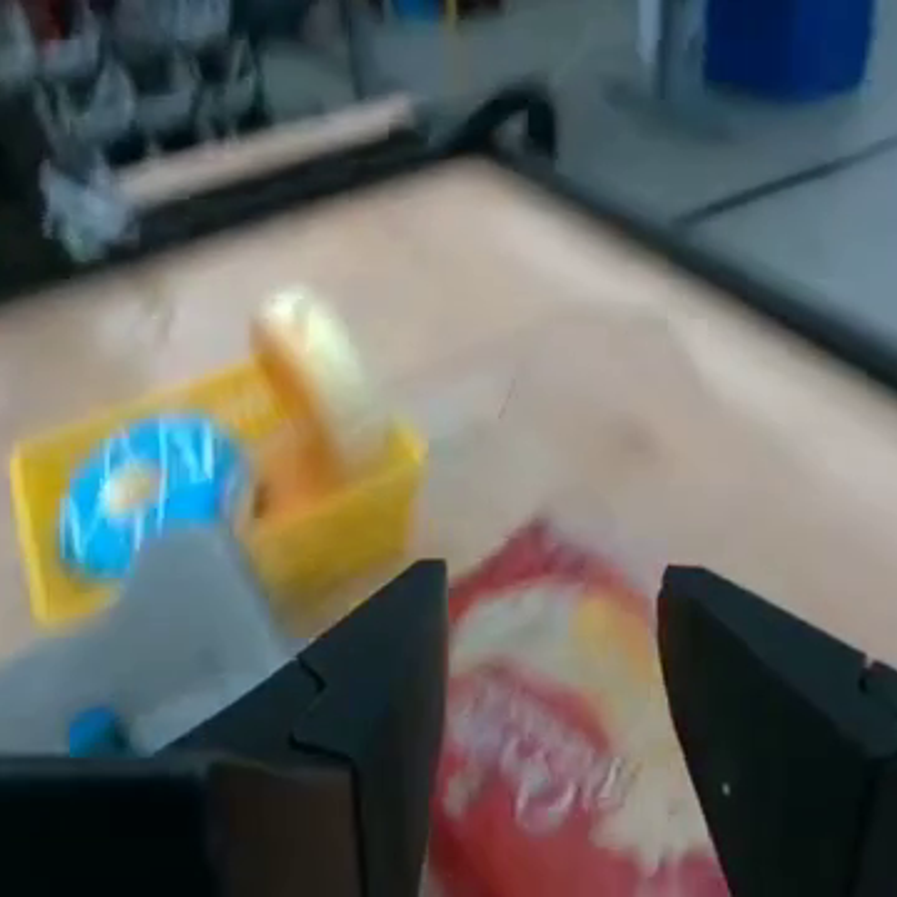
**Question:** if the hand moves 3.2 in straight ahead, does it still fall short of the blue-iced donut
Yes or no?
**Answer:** Yes

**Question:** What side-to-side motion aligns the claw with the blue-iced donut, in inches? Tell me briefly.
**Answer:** Should be 5.3 in to the left.

